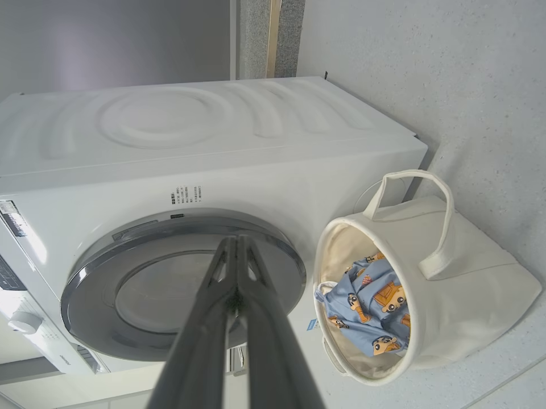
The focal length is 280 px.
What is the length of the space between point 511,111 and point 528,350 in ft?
1.174

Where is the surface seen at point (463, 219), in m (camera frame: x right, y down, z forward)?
(0.315, 0.025, 0.499)

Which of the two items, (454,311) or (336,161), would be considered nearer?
(454,311)

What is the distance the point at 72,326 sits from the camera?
18.84 inches

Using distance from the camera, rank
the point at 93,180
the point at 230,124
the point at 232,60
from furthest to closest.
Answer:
the point at 232,60 → the point at 230,124 → the point at 93,180

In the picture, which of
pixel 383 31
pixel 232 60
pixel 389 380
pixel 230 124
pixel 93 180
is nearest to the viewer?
pixel 93 180

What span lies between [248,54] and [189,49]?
0.223m

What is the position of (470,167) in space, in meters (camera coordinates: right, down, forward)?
(0.331, -0.063, 0.505)

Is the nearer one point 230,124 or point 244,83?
point 230,124

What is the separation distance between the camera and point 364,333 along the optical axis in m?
0.465

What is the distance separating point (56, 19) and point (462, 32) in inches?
43.13

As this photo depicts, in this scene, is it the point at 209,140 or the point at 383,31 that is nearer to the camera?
the point at 209,140

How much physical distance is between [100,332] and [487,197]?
764 mm

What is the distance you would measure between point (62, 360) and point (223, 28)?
46.41 inches

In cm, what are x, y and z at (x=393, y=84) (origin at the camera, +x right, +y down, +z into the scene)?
(26.5, -26.6, 64.7)

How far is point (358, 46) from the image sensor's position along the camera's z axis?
2.428 ft

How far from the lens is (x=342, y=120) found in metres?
0.591

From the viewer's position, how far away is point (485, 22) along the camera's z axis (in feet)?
1.472

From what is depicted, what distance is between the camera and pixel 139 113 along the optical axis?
511mm

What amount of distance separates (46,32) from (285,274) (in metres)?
1.052

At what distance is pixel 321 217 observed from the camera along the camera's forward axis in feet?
1.819

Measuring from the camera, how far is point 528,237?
43.1cm

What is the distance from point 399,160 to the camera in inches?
20.79
